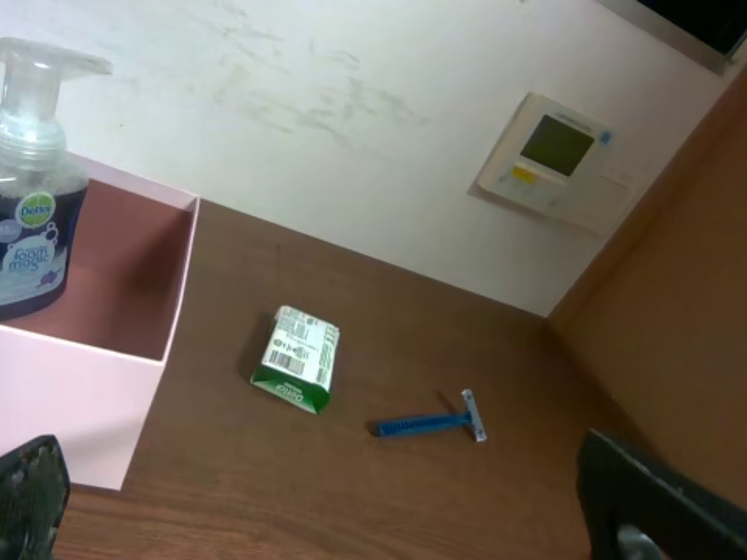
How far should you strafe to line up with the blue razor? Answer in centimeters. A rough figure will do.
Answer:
9cm to the right
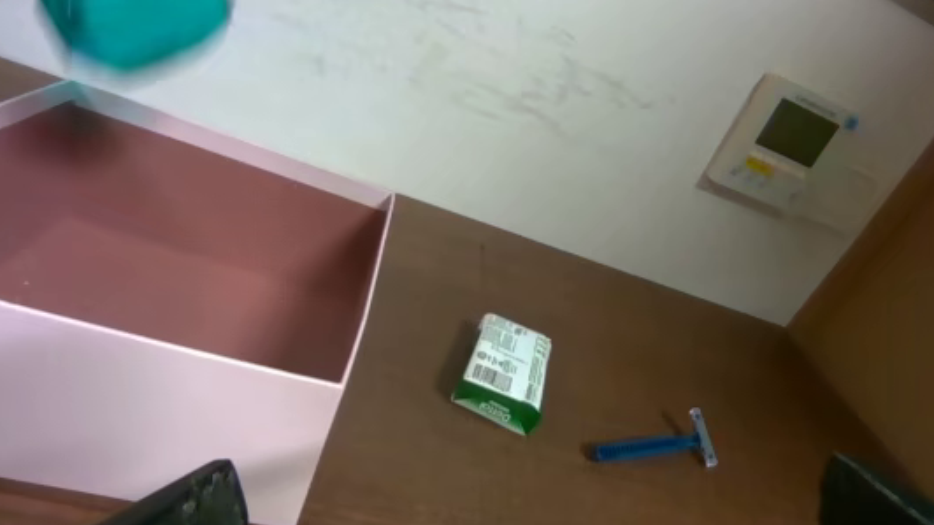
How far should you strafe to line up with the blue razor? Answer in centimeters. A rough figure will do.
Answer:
9cm to the right
